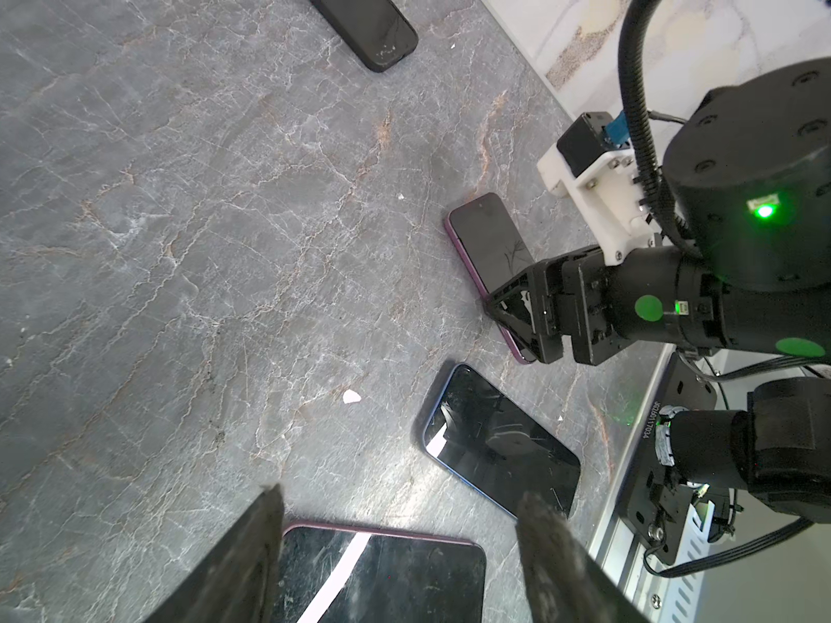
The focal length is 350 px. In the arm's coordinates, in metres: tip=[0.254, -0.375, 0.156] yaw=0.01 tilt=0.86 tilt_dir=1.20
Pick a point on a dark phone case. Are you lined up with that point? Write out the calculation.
Dark phone case: at (343, 31)
Spot straight below the gripper: (305, 464)
Offset right in the picture ≈ 0.003 m
Offset up in the picture ≈ 0.343 m
Picture right, in the arm's axes = (cos(yaw), sin(yaw)) = (cos(0.01), sin(0.01)) = (1.000, 0.010)
Picture up, in the arm's axes = (-sin(yaw), cos(yaw)) = (-0.010, 1.000)
Move = offset right × picture right + offset up × picture up = 0.003 × (1.000, 0.010) + 0.343 × (-0.010, 1.000) = (0.000, 0.343) m
Target = tip + move = (0.254, -0.375) + (0.000, 0.343) = (0.254, -0.032) m
Length of the move = √(0.000² + 0.343²) = 0.343 m
Lined up (within 0.02 m)? 0.343 ≥ 0.02, so no
